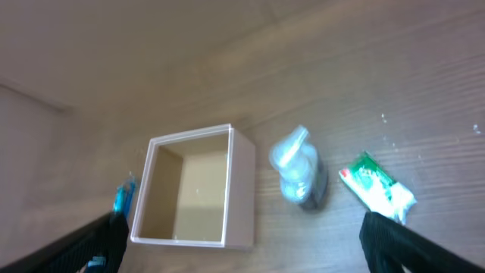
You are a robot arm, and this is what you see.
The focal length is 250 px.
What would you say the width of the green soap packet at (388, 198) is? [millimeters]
About 53 mm

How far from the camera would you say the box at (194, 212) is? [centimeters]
About 50.3 cm

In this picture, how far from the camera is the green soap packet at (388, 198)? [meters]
About 0.334 m

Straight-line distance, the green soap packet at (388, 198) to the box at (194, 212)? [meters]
About 0.349 m

